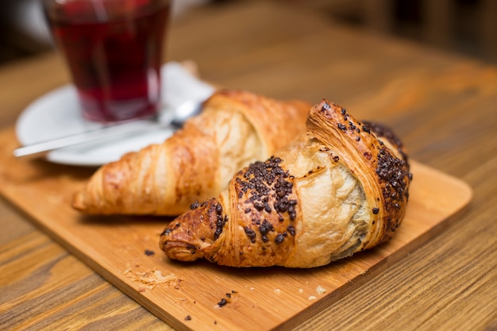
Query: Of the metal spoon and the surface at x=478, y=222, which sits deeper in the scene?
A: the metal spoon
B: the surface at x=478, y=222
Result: A
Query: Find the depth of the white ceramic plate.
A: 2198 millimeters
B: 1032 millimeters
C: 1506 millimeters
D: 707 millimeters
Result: D
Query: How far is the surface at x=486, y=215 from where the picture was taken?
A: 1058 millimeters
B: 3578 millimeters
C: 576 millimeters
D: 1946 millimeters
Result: C
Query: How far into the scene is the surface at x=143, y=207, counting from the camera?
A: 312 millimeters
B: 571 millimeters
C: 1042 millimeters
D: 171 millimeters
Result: B
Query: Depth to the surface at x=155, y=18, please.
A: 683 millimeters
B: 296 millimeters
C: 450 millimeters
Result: A
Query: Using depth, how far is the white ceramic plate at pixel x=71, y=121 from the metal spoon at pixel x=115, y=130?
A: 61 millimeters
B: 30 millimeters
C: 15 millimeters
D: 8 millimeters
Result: A
